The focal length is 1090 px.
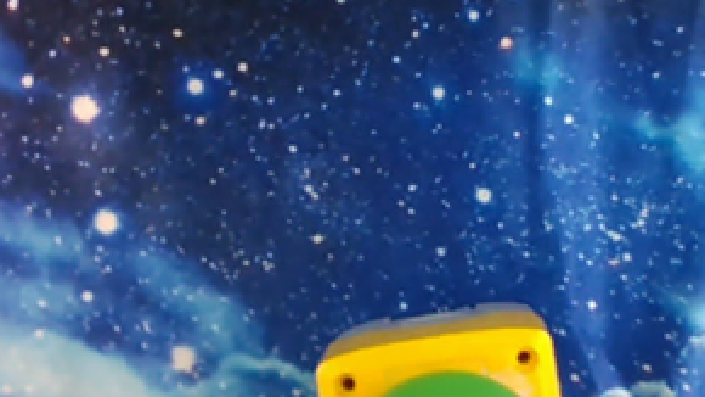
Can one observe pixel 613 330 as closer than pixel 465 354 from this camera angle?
No

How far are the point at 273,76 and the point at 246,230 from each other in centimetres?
5.2

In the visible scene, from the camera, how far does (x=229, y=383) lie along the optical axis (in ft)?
1.230

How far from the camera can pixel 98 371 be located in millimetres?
378

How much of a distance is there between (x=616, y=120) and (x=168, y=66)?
0.150 meters

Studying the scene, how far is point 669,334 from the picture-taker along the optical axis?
360 mm

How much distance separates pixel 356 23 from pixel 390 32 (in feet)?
0.038

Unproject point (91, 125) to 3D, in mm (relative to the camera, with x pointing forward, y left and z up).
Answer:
(375, 86, 24)

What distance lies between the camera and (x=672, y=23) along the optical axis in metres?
0.358

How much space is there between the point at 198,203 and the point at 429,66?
0.293 feet

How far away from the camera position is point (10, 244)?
14.91 inches

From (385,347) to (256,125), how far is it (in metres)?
0.099

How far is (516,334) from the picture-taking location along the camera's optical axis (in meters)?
0.305

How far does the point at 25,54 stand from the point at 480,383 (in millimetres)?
198

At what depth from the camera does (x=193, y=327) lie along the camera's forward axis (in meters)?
0.375

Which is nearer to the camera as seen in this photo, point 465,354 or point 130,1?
point 465,354

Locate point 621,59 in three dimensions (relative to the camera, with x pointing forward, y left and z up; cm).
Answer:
(35.9, -8.9, 4.6)

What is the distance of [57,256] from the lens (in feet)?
1.239

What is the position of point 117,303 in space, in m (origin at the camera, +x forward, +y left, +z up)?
(0.377, 0.078, -0.035)

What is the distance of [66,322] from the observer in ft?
1.240
